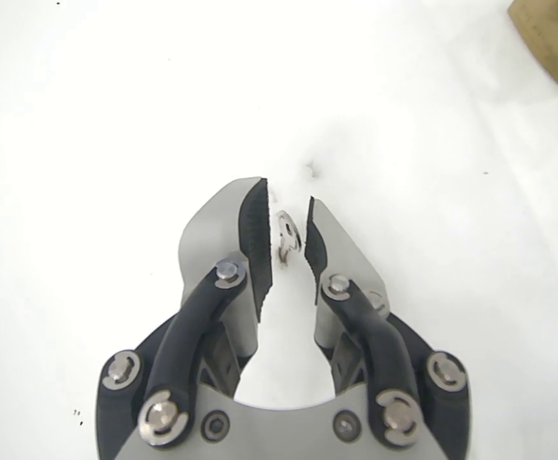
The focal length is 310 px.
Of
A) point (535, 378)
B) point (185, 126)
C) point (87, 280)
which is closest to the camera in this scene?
point (535, 378)

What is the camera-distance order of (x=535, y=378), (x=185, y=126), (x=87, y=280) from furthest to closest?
(x=87, y=280) > (x=185, y=126) > (x=535, y=378)

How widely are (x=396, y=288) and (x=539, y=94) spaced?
10.6 cm

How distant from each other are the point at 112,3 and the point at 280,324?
0.215m

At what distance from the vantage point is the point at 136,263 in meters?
0.190

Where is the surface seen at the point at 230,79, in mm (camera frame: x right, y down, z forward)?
(-26, -80, 160)

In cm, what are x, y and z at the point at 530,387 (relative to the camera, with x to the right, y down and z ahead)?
(11.4, 7.2, 13.3)

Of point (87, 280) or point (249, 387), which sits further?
point (87, 280)

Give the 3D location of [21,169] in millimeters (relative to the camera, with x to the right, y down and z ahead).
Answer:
(-181, -42, 213)

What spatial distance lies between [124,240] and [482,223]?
194 mm

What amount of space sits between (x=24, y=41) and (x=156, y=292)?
0.660ft

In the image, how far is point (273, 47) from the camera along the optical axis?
0.151 metres

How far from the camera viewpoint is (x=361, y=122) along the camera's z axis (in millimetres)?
142

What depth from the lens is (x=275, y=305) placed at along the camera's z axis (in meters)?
0.162

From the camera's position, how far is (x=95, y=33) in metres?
0.184

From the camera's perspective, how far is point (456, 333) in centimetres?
14.0

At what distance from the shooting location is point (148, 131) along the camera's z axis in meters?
0.178

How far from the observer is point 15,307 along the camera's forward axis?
0.229 metres

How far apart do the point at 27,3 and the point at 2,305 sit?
221mm

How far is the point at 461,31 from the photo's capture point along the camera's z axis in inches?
4.94

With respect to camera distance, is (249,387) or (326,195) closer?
(326,195)

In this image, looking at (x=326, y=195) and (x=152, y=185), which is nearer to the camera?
(x=326, y=195)

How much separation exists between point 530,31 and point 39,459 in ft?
1.363
